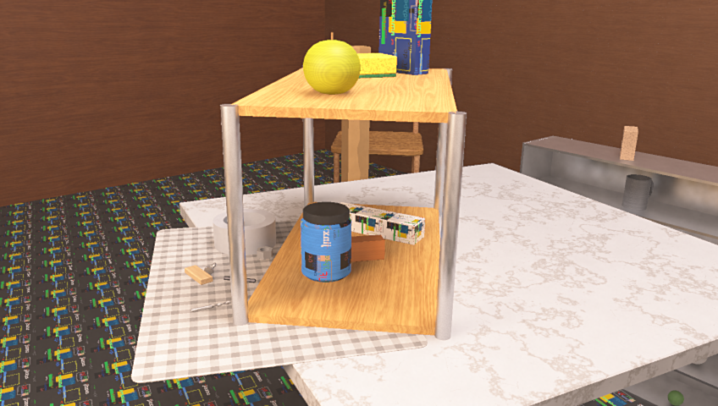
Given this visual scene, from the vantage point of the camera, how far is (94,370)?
1914 mm

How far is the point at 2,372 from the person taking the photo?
189.8cm

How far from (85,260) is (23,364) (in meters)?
0.827

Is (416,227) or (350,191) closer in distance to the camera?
(416,227)

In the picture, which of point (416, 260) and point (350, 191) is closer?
point (416, 260)

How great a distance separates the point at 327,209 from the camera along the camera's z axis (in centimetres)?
94.3

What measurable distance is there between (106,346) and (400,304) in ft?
4.984

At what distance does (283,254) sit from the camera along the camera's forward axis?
105.2cm

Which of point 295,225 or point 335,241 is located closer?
point 335,241

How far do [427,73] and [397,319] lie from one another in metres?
0.491

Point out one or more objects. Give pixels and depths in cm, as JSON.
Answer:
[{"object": "box", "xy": [386, 224], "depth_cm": 111.6}, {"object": "nut", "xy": [264, 253], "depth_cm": 105.5}, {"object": "block", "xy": [198, 275], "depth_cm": 97.1}]

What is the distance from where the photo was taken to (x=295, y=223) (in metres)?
1.232

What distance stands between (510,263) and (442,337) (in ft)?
0.987

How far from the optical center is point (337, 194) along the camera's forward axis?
1.422m

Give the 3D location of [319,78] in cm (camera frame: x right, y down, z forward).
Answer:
(-5.3, -16.8, 81.9)

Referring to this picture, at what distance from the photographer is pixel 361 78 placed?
104.2cm

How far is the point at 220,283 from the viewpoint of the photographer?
96.7cm

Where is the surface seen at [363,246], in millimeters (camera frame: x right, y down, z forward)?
(8, 73, 1020)
